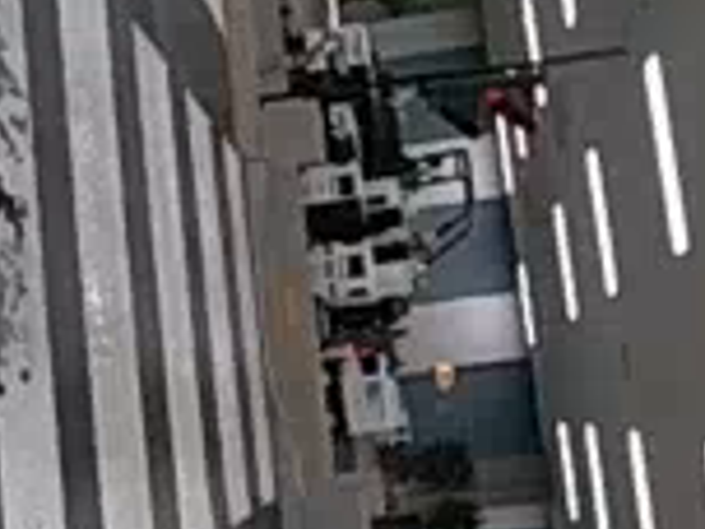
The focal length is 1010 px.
Input: How far away from the viewer does the surface at (104, 480) sit?
Output: Roughly 3.13m.
Input: Straight-line distance, the surface at (637, 345) to the surface at (234, 285)?
Output: Roughly 3.72m.
Input: How far is the surface at (507, 508) from where the picture was taken?
Output: Roughly 14.77m.
Input: Is the camera more than 6m away from the surface at (95, 30)? Return a boolean.
Output: False
Input: If you measured straight from the surface at (234, 294) to the surface at (104, 104) with a ruler, what would you get?
Output: Roughly 2.26m.
